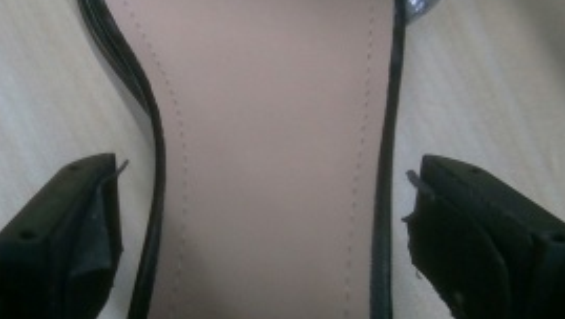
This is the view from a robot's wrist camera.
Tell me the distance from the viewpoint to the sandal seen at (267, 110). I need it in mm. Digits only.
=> 102
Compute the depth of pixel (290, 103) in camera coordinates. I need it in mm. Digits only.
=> 104
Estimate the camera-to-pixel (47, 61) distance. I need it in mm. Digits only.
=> 122
